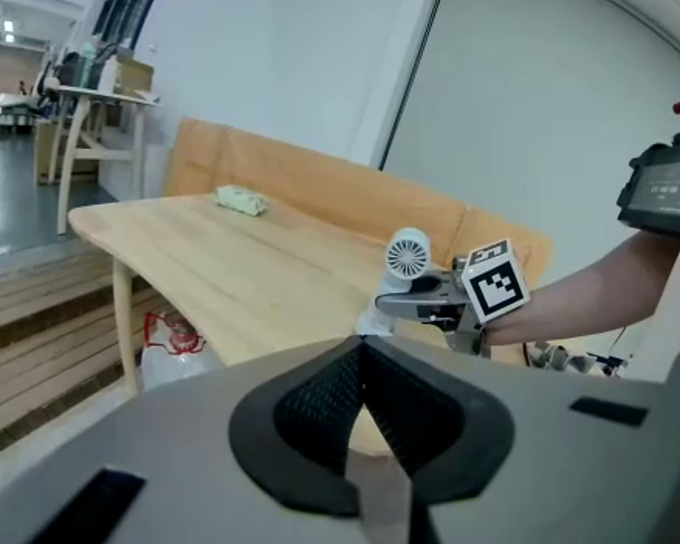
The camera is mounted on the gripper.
From this vantage point, how far off is the fan at column 408, row 253?
A. 17.0 cm
B. 29.4 cm
B
Figure out whether point column 546, row 194 or point column 313, row 304 is nearer the camera.
A. point column 313, row 304
B. point column 546, row 194
A
Please tell me the depth of point column 199, row 89 as seen from the camera.
A. 160.5 cm
B. 106.6 cm
B
Which is the closer of the two, point column 505, row 233 or point column 518, row 210?
A. point column 518, row 210
B. point column 505, row 233
B
Range to point column 288, row 41?
A. 56.2 cm
B. 81.1 cm
B
How far is it from point column 546, row 194 over to the fan at column 408, row 253?
A. 217.6 cm
B. 113.5 cm
C. 417.5 cm
B
Point column 528, row 211: less than 60 cm from camera?
A. Yes
B. No
B
